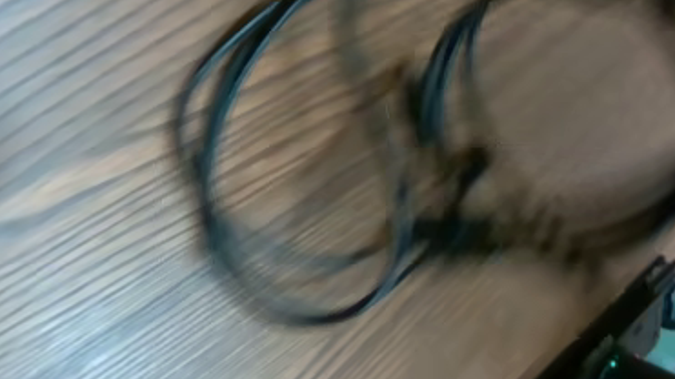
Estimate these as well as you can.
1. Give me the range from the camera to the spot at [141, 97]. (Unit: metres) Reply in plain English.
The z-distance from the camera to the spot at [141, 97] is 0.228 meters.
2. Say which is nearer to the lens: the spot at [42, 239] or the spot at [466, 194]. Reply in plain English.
For the spot at [42, 239] versus the spot at [466, 194], closer to the camera is the spot at [42, 239].
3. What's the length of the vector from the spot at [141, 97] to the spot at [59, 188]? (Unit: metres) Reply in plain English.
Taking depth into account, the spot at [141, 97] and the spot at [59, 188] are 0.047 meters apart.
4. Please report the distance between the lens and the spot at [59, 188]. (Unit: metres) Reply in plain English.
The spot at [59, 188] lies at roughly 0.215 meters from the camera.
